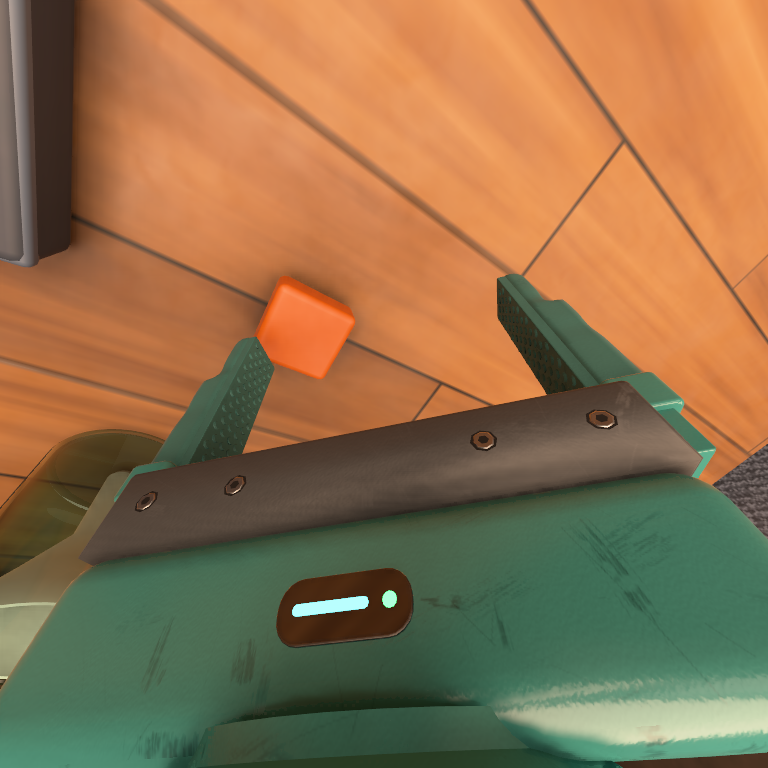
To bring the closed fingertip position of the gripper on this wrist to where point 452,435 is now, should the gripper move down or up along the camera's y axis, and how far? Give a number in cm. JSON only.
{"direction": "down", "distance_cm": 3.7}

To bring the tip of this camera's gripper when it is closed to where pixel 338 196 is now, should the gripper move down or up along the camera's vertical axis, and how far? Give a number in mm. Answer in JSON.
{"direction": "up", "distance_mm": 70}

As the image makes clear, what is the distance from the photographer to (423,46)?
0.143m

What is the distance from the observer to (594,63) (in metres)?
0.161

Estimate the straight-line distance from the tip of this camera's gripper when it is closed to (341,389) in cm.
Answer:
9.1

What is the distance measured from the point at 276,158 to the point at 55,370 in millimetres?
169

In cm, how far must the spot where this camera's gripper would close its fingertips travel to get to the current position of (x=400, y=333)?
7.0

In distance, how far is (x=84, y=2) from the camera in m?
0.116

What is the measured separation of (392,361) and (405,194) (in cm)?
10.3

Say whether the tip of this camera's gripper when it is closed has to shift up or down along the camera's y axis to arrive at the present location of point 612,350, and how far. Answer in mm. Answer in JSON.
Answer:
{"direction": "down", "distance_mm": 18}

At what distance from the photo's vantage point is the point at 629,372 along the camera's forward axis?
0.080 m

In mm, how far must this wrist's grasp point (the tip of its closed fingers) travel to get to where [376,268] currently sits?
58

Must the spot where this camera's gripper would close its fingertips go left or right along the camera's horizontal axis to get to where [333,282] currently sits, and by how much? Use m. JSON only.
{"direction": "left", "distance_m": 0.026}

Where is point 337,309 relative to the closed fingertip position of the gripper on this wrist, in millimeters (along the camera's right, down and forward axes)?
(-22, -14, 25)

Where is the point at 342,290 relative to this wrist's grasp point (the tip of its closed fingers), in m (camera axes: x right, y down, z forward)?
(-0.021, -0.029, 0.043)

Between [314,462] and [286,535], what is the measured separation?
15 mm

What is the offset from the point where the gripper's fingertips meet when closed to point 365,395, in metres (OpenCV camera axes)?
(-0.010, 0.035, 0.089)

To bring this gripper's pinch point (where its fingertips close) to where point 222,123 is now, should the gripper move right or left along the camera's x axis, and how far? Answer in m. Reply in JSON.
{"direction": "left", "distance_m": 0.067}

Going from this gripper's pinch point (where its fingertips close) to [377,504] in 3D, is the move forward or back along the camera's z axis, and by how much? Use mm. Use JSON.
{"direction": "back", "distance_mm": 95}

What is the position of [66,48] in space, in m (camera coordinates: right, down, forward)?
(-0.113, -0.119, 0.114)
